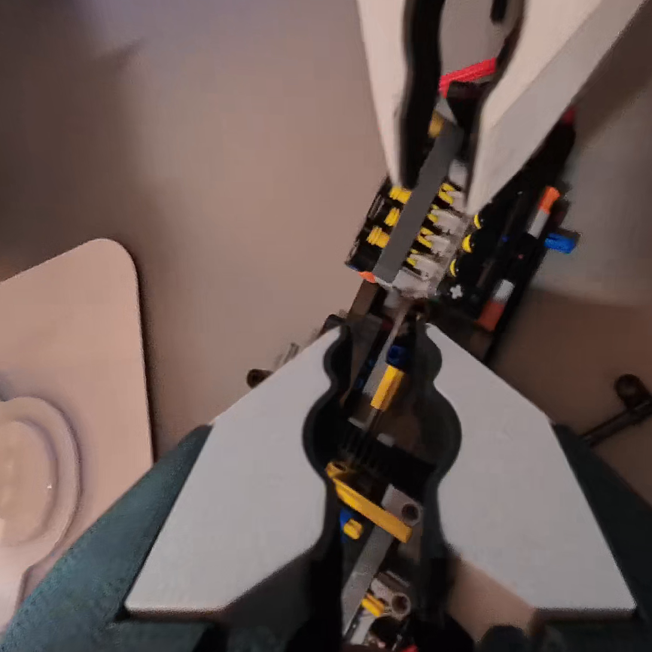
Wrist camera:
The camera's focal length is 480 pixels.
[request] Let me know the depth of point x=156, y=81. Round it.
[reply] Roughly 28 centimetres from the viewpoint.
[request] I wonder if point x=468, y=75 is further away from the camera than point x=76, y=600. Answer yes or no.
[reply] Yes.
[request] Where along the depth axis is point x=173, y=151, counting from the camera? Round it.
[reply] Around 26 centimetres.
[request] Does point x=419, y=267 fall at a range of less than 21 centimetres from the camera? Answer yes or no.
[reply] Yes.
